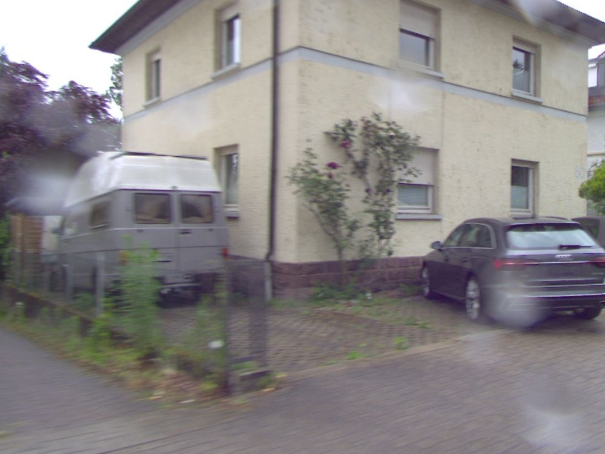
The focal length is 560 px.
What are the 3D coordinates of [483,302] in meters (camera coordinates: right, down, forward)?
(2.35, 0.94, 7.05)

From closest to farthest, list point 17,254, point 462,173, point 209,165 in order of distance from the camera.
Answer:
point 209,165 < point 462,173 < point 17,254

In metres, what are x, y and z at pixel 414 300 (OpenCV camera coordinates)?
(2.02, 1.27, 9.91)

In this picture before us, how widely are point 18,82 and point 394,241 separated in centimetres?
1795

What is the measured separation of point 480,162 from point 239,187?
5.31m

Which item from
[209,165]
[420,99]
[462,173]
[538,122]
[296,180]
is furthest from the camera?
[538,122]

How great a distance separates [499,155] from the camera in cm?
1250

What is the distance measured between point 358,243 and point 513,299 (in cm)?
412

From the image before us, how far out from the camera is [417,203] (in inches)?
454

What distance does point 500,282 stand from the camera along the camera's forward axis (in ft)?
21.6

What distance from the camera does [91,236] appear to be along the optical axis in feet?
34.5

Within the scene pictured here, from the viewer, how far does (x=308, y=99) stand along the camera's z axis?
966 centimetres

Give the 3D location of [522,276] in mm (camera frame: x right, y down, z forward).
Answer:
(2695, 592, 6587)

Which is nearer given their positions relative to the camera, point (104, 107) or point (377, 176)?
point (377, 176)

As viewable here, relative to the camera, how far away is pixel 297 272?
31.5 ft

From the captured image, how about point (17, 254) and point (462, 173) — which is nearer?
point (462, 173)

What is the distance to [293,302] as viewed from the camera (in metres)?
9.59

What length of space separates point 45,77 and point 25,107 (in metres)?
5.24

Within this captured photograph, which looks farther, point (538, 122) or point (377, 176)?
point (538, 122)

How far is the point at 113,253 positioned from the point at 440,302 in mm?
5469

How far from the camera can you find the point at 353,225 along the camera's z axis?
375 inches

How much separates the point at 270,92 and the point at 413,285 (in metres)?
4.43

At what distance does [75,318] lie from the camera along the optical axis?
9.13 m
